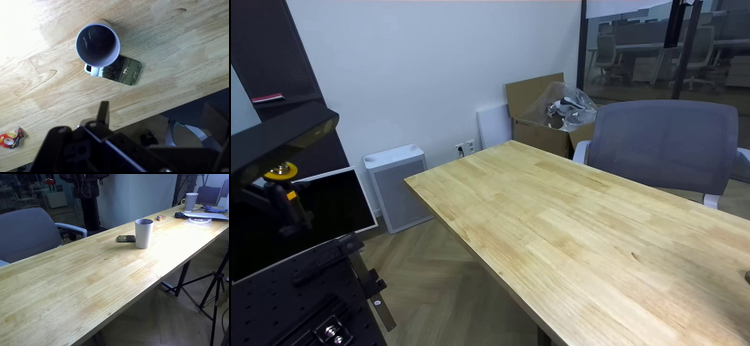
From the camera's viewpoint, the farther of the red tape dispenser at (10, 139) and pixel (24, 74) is the red tape dispenser at (10, 139).
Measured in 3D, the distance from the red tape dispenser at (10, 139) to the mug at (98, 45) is 41.4 centimeters.
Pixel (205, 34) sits 45.8 centimeters from the camera.
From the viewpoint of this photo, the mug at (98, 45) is 45.2 centimeters away.
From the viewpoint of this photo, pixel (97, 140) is 10.2 centimeters away.
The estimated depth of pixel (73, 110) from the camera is 55.0 centimeters.
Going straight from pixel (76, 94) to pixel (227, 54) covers 45.5 centimeters.
